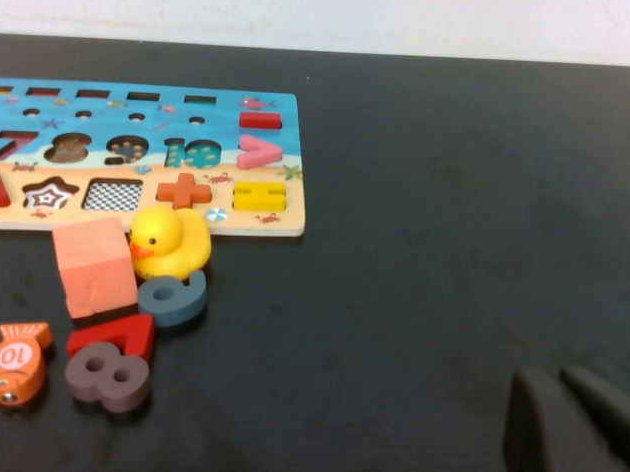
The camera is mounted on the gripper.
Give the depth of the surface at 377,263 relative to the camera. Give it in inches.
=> 13.2
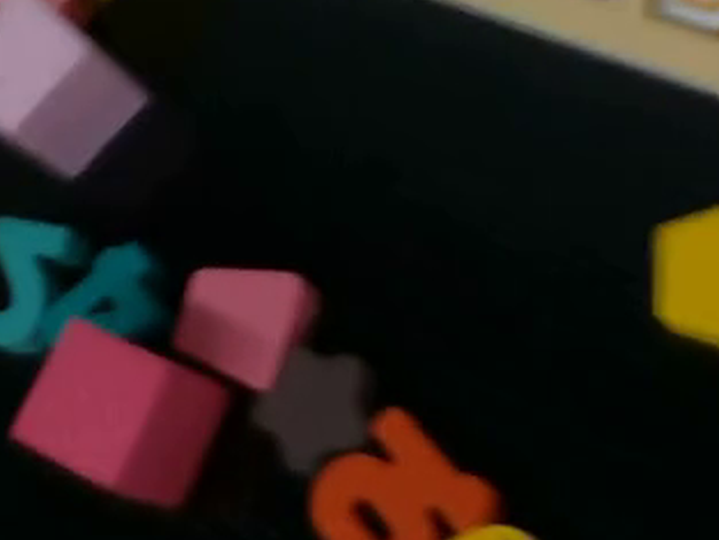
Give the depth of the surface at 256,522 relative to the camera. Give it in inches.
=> 14.1
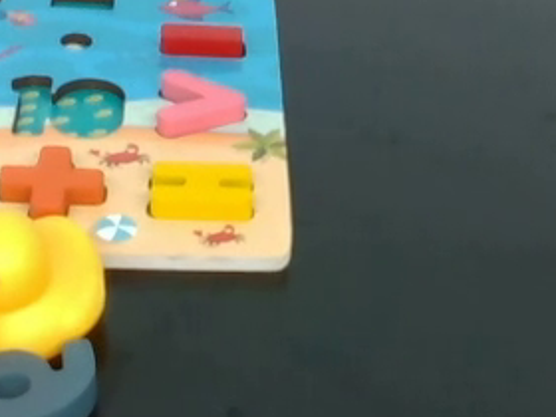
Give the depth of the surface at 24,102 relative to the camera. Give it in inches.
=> 15.5
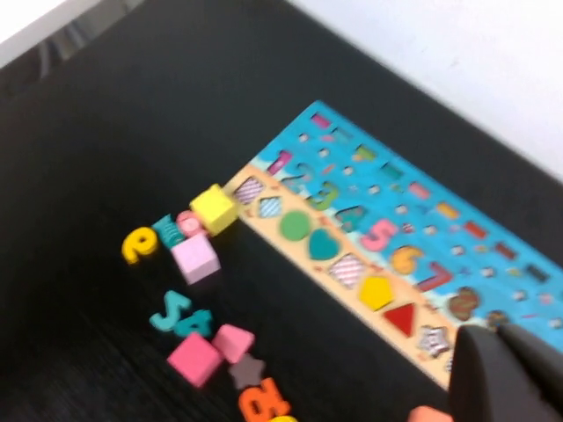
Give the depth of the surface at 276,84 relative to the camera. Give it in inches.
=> 26.5
